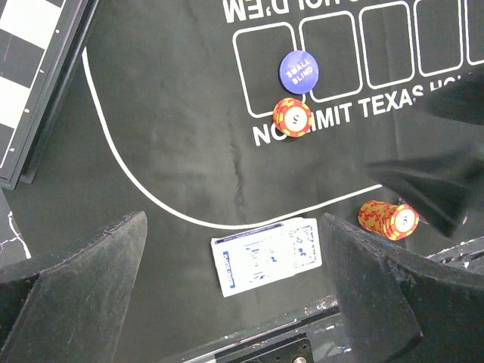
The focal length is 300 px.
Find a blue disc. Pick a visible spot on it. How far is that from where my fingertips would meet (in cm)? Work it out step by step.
Where the fingertips would meet: at (232, 220), depth ~ 14.9 cm
Blue disc: at (298, 69), depth ~ 33.5 cm
Forward = object depth - fingertip depth = 33.5 - 14.9 = 18.6 cm
Right of the fingertips ~ 7.2 cm
Down from the fingertips ~ -14.7 cm
Total distance = sqrt(forward**2 + right**2 + down**2) = sqrt(18.6**2 + 7.2**2 + (-14.7)**2) = 24.8 cm
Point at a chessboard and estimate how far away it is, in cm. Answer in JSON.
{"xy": [42, 32], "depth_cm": 24.1}
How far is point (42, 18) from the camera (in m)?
0.240
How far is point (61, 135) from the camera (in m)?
0.291
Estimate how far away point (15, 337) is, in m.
0.066
